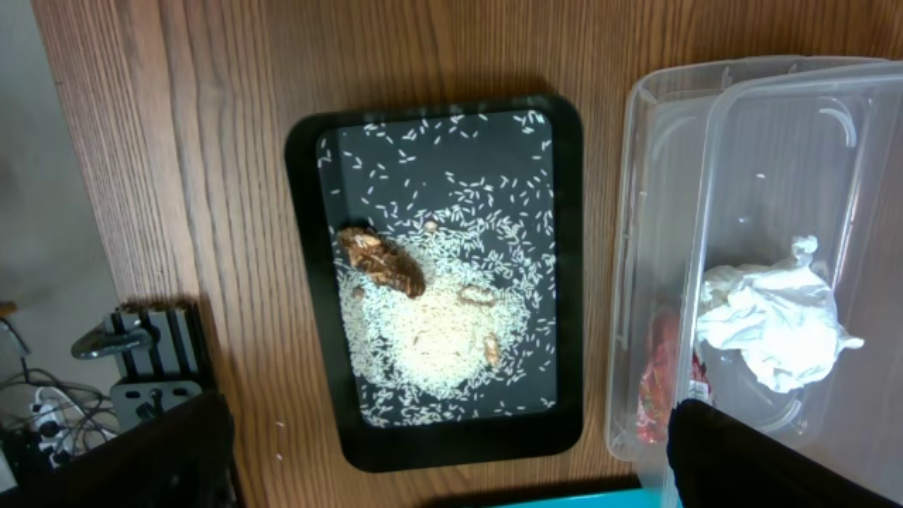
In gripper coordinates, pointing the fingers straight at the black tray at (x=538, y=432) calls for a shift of 0.073 m to the right and 0.239 m down.
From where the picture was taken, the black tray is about 0.394 m away.
